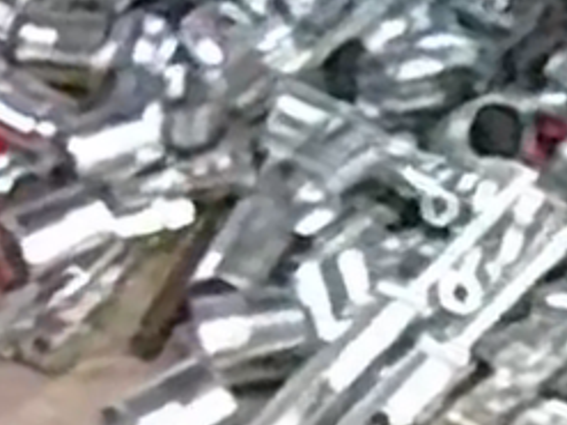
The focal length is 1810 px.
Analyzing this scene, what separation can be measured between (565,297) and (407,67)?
0.422 feet

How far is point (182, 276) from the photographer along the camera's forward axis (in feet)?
2.011

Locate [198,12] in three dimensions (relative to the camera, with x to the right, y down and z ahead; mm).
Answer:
(-34, -80, 718)

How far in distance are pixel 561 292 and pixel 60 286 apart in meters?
0.165

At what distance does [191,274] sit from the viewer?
23.88 inches

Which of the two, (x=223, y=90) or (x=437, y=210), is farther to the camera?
(x=223, y=90)

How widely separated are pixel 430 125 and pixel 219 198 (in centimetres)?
8.1

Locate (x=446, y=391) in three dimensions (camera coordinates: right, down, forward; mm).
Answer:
(48, 52, 533)

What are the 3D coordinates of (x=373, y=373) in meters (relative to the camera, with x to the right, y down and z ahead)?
(0.027, 0.048, 0.542)

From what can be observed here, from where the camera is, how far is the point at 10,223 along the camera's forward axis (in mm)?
614

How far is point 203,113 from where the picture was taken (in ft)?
2.177

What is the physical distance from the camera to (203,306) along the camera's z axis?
1.900 feet

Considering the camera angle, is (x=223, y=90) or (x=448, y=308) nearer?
(x=448, y=308)

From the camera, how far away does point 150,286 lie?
0.612 m

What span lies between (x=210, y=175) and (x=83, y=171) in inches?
1.80

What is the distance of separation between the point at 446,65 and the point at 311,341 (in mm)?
132

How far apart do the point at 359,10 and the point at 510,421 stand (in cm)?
20.8

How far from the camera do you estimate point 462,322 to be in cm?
54.9

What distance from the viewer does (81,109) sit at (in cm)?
67.5

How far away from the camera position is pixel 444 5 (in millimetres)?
679
